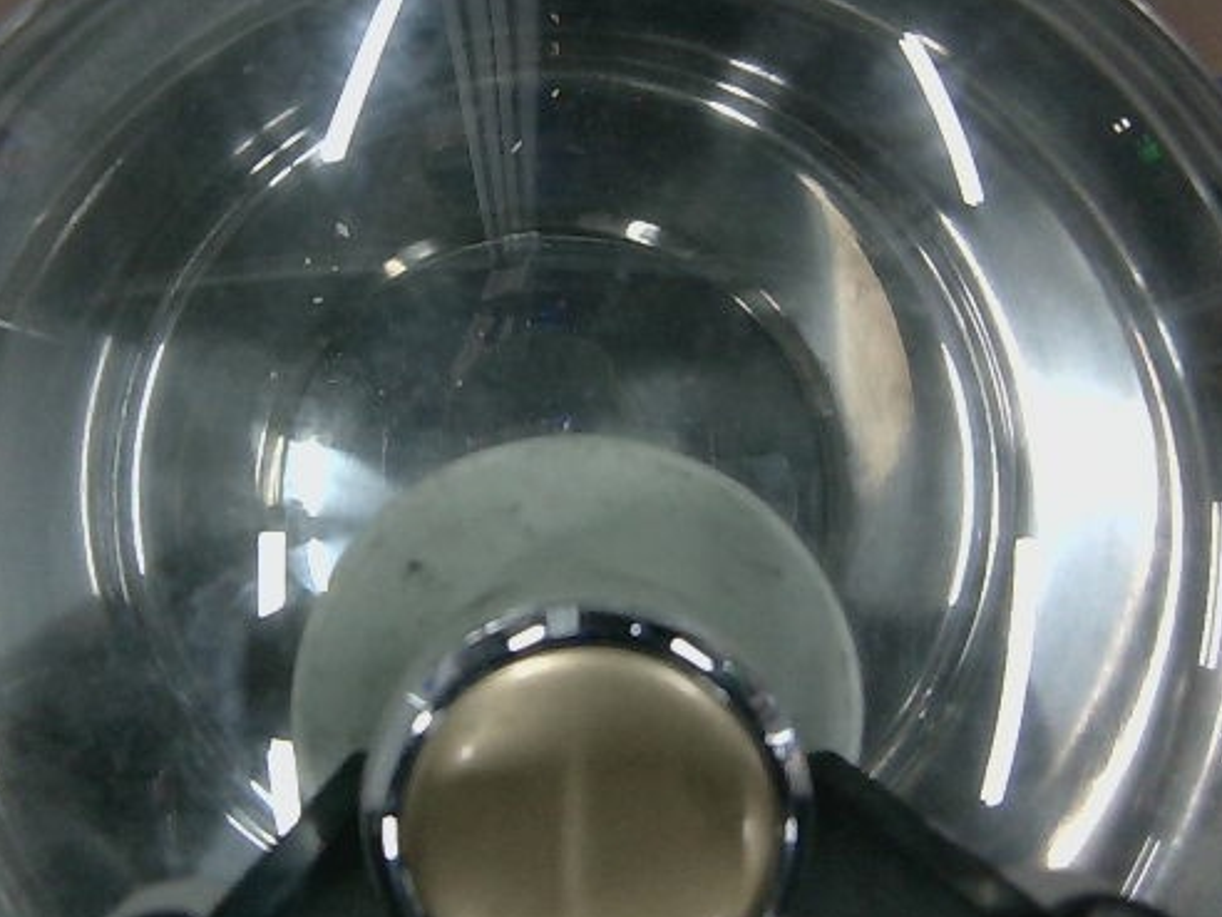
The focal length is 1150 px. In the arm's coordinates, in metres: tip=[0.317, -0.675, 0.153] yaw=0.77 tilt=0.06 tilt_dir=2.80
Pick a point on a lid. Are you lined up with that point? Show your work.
Lid: at (1029, 403)
Where the gripper would land: (594, 797)
Gap right in the image ≈ 0.087 m
Gap up in the image ≈ 0.049 m
Image right, in the arm's axes = (cos(yaw), sin(yaw)) = (cos(0.77), sin(0.77)) = (0.718, 0.696)
Image up, in the arm's axes = (-sin(yaw), cos(yaw)) = (-0.696, 0.718)
Move = gap right * image right + gap up * image up = 0.087 * (0.718, 0.696) + 0.049 * (-0.696, 0.718) = (0.028, 0.096) m
Goal = tip + move = (0.317, -0.675) + (0.028, 0.096) = (0.345, -0.579) m
Length of the move = sqrt(0.028^2 + 0.096^2) = 0.100 m
Lined up (within 0.02 m)? 0.100 >= 0.02, so no
